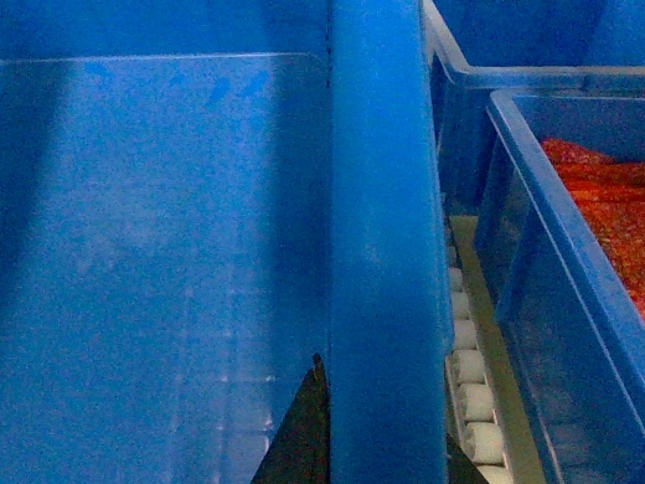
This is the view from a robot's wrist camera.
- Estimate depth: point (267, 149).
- about 27.2 centimetres
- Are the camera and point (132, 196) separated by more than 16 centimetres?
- yes
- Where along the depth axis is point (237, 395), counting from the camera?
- about 21.9 centimetres
